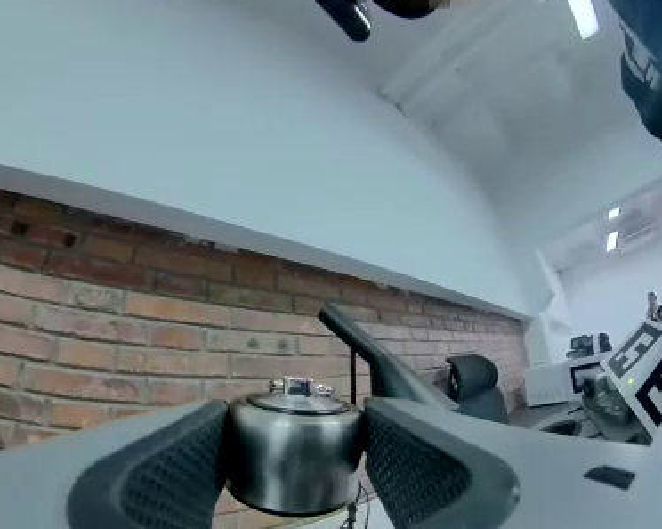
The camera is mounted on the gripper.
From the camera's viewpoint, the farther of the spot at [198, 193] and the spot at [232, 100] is the spot at [232, 100].
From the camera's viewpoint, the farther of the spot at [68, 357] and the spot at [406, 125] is the spot at [406, 125].
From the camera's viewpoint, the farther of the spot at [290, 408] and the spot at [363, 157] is the spot at [363, 157].
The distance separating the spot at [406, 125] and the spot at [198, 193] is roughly 161.7 cm.
